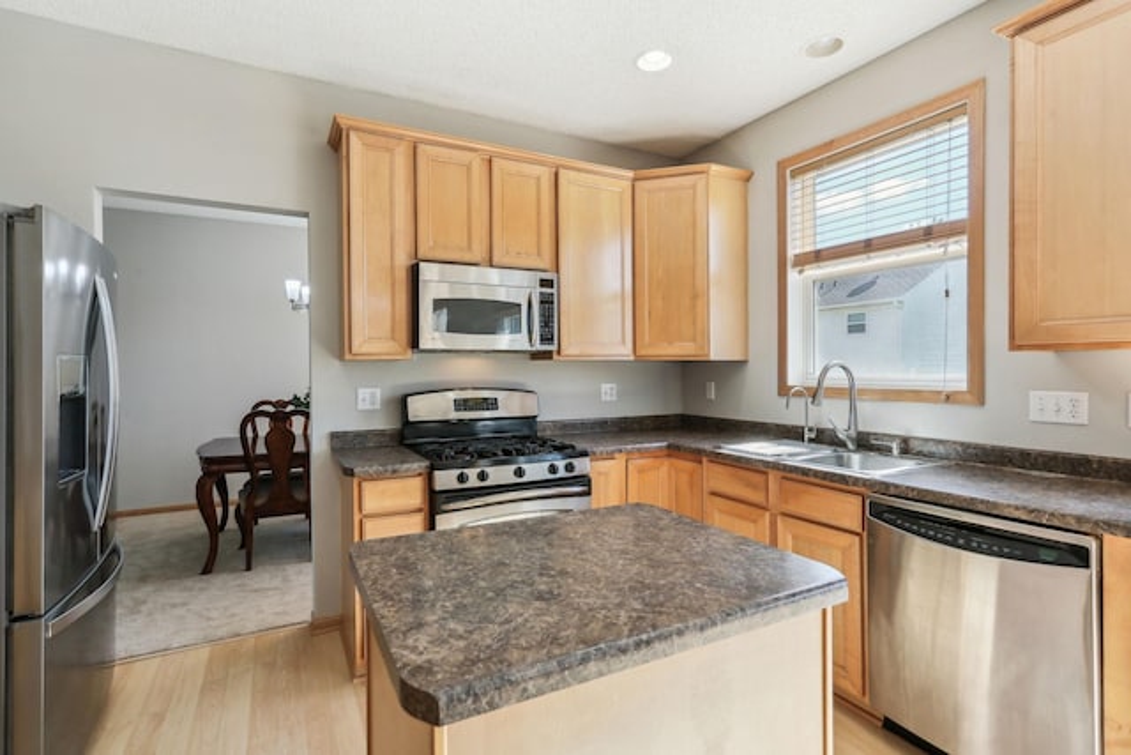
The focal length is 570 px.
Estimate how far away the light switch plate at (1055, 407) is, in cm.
201.2
